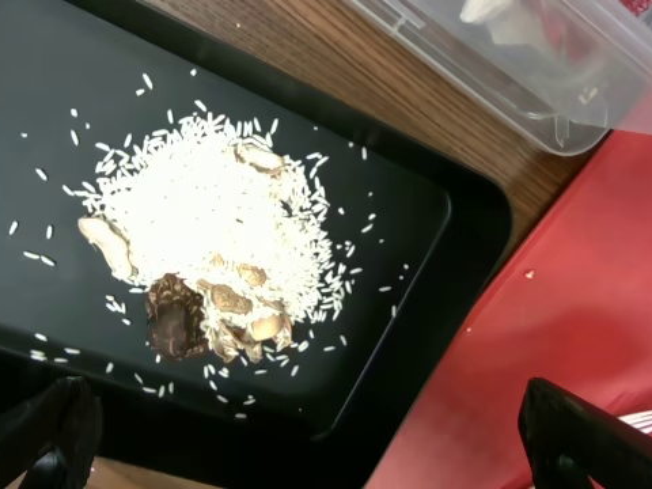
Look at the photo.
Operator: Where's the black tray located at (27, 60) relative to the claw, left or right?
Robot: Left
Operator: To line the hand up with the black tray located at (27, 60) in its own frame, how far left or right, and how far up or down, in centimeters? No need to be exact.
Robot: 12 centimeters to the left and 6 centimeters up
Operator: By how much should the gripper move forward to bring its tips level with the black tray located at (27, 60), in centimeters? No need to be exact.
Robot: About 13 centimeters
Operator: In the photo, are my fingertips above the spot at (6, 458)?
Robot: Yes
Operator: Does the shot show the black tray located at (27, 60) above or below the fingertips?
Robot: Above
